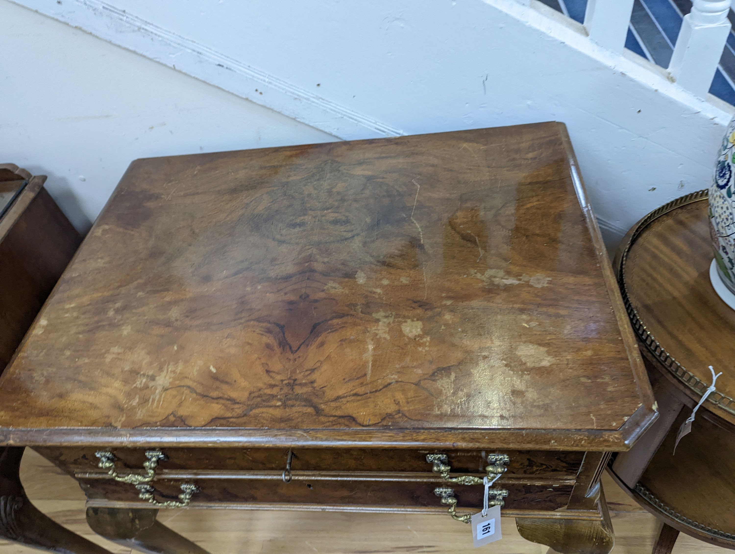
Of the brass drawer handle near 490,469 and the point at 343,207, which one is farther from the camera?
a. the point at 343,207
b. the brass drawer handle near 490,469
a
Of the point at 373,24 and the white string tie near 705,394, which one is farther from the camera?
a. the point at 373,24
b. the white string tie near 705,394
a
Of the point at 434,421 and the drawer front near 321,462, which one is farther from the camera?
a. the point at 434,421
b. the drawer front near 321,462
b
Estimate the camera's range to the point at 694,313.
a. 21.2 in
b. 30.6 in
b
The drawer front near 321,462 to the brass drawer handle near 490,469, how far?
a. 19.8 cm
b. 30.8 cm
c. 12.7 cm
a
